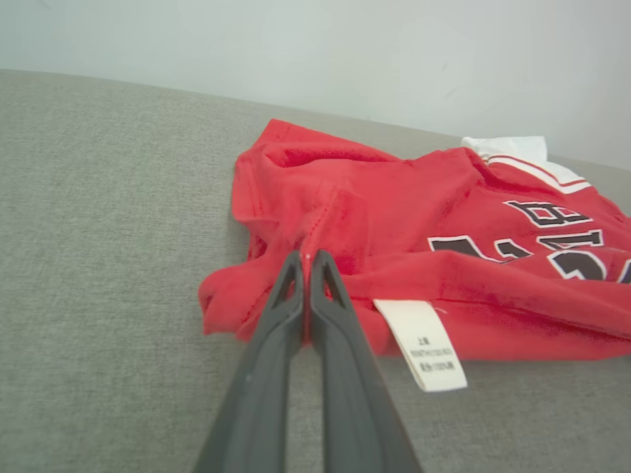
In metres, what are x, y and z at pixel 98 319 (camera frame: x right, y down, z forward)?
(-0.091, 0.035, 0.129)

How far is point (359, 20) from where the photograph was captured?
40.4 cm

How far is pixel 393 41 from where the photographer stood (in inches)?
16.97

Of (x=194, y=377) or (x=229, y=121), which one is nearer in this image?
(x=194, y=377)

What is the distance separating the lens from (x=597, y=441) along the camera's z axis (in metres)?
0.16

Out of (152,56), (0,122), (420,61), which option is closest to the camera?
(0,122)

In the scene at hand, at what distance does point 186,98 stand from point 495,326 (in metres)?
0.28

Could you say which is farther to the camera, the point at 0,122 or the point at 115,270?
the point at 0,122

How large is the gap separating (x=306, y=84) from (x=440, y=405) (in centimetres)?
43.4

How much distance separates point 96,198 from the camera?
169 millimetres

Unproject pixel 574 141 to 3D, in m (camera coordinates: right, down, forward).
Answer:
(0.498, -0.183, 0.618)

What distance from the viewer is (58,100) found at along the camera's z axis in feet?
0.74

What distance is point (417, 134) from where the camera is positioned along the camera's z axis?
1.149 ft

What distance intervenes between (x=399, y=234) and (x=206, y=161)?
133 millimetres

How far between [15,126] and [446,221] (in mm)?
288

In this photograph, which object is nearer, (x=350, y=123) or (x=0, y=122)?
(x=0, y=122)

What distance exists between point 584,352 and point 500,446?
56mm

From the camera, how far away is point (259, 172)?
0.617ft

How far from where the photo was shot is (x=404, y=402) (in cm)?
14.3

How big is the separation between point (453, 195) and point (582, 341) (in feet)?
0.33

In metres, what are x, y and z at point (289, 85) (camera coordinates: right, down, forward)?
(-0.038, -0.218, 0.453)

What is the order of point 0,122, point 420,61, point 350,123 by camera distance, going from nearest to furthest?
point 0,122, point 350,123, point 420,61

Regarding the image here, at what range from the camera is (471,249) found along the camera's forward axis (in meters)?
0.19
